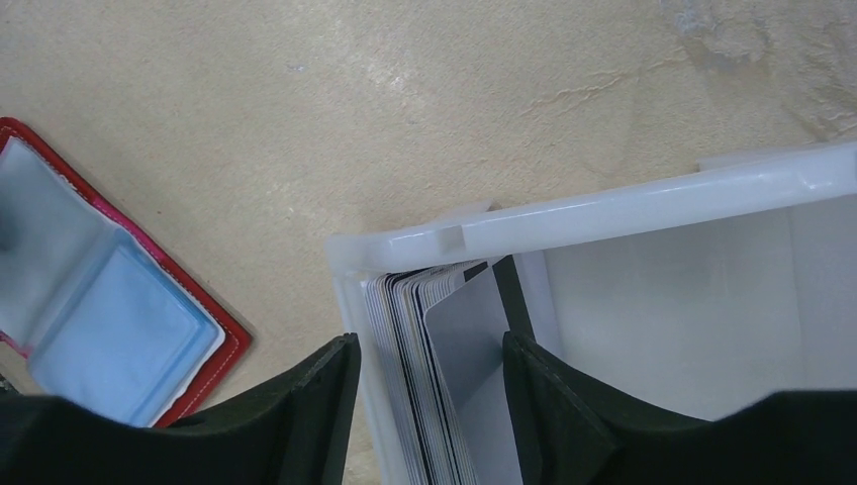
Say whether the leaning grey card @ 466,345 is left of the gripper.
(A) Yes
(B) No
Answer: (B) No
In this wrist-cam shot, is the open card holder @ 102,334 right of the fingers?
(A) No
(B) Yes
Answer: (A) No
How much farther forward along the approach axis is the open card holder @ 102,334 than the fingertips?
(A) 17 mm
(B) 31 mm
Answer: (B) 31 mm
